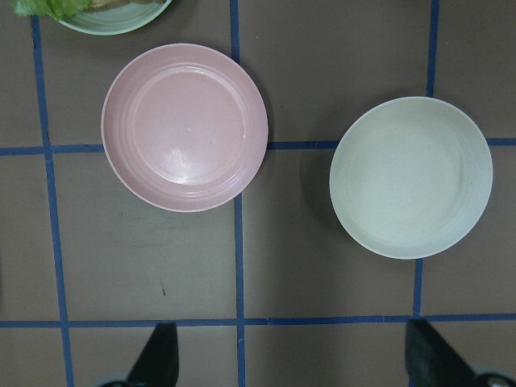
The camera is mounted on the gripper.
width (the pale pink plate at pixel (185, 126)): 0.201 meters
